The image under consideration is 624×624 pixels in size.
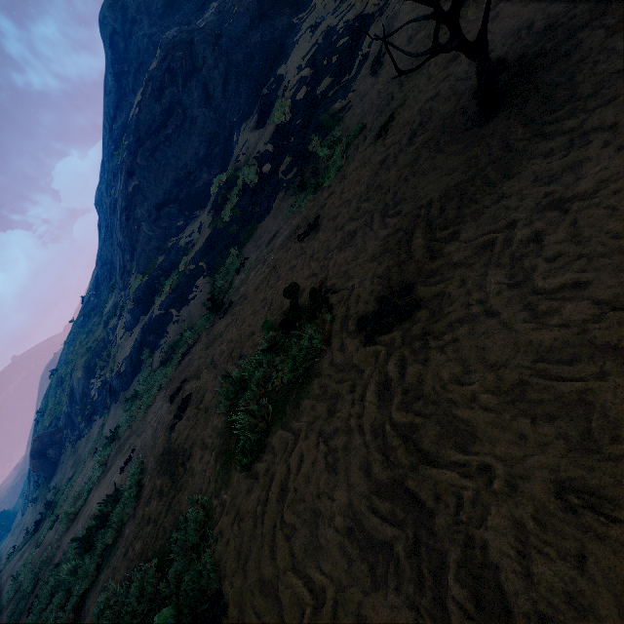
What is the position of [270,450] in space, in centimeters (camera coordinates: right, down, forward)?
(-48, 161, 362)

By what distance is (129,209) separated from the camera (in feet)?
72.8

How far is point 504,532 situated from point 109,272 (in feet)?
127

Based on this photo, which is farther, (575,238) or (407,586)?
(575,238)

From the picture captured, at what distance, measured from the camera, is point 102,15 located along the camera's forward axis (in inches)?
1193

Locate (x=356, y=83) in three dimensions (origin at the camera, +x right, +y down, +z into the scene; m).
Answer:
(1.48, -7.60, 10.38)

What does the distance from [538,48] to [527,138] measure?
186 centimetres

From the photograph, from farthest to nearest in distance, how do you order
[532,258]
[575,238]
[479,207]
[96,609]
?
[96,609] → [479,207] → [532,258] → [575,238]

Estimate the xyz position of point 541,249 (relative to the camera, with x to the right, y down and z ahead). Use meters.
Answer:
(1.67, -0.46, 2.26)

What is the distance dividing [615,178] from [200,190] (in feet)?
69.0

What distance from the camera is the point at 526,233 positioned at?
7.91 feet

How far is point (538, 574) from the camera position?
137 centimetres

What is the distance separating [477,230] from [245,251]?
11061mm

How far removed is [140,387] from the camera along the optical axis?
1416 centimetres

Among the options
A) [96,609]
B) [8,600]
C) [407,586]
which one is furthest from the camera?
[8,600]

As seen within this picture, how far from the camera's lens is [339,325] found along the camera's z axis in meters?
3.93

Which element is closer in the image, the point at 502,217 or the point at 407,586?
the point at 407,586

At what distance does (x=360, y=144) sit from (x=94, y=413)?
25.2m

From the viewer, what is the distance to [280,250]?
29.0 feet

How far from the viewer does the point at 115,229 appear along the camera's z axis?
29.1 m

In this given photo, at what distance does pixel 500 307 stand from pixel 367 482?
1617mm

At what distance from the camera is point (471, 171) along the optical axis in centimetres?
350

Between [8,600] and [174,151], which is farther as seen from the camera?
[174,151]
